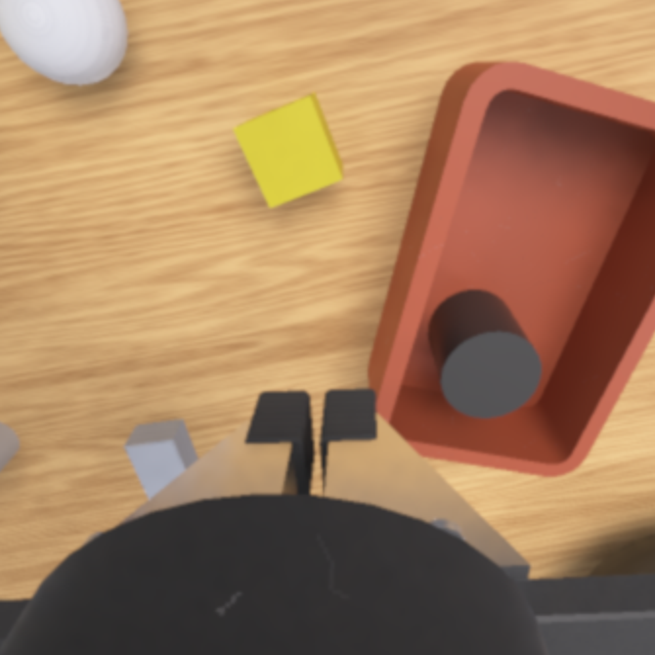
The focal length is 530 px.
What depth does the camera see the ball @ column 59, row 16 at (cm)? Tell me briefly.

The camera is separated from the ball @ column 59, row 16 by 18.3 cm.

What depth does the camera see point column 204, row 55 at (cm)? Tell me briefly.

The camera is separated from point column 204, row 55 by 22.0 cm.

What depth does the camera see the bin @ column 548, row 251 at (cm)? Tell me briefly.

The camera is separated from the bin @ column 548, row 251 by 24.2 cm.

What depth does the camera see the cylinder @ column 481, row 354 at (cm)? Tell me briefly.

The camera is separated from the cylinder @ column 481, row 354 by 21.5 cm.

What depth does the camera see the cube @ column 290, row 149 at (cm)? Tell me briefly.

The camera is separated from the cube @ column 290, row 149 by 20.3 cm.

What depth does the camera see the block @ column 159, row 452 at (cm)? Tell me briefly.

The camera is separated from the block @ column 159, row 452 by 28.2 cm.

